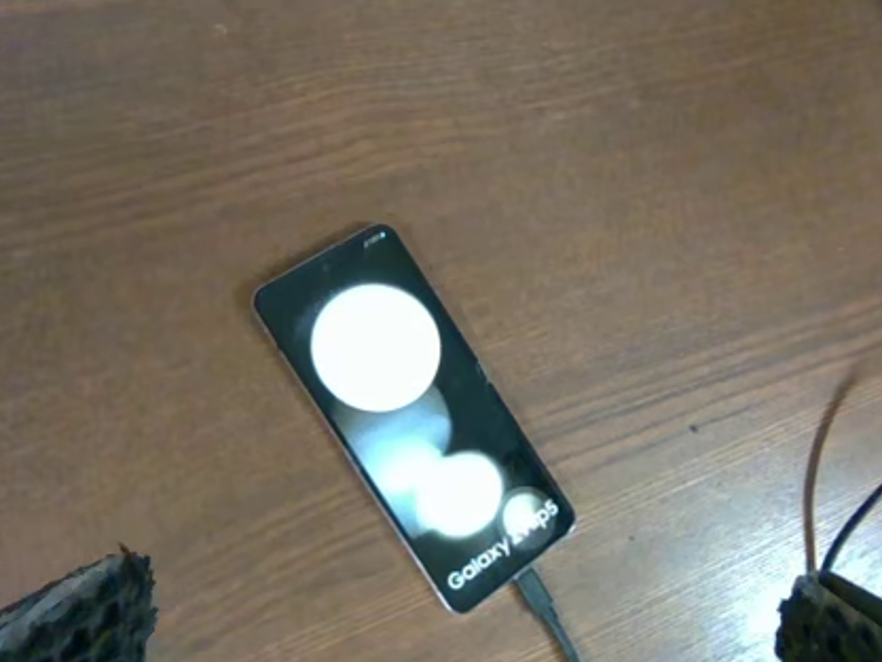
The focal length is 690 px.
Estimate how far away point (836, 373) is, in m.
0.375
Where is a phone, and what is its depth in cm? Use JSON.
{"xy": [375, 347], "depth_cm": 30.4}
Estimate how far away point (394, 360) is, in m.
0.306
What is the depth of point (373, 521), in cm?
29.8
